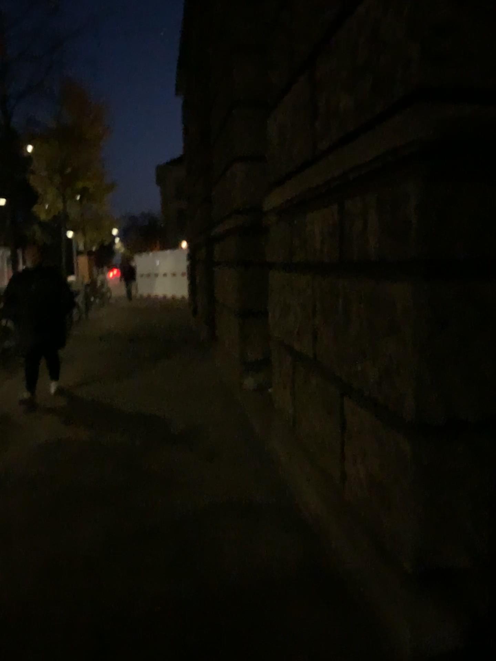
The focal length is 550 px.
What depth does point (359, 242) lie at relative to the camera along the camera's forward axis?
7.15 ft

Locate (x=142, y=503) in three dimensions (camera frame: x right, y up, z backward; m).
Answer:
(-0.59, -1.01, -3.12)

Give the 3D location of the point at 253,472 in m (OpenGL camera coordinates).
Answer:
(0.04, -0.95, -3.51)

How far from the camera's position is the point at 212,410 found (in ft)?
16.2

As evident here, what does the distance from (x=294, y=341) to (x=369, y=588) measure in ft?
4.83

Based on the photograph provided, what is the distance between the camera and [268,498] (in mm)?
3127

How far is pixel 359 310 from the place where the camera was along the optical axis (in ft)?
7.20

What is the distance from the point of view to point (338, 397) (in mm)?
2451

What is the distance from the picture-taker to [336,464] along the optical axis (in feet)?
8.30

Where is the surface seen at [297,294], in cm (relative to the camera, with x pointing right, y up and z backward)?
(29, 17, -317)

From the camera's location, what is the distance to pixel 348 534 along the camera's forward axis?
237 cm

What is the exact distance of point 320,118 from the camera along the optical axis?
2518 millimetres

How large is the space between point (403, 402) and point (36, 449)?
321 cm

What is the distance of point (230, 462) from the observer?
3699mm

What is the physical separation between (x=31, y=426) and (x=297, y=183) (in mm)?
3290
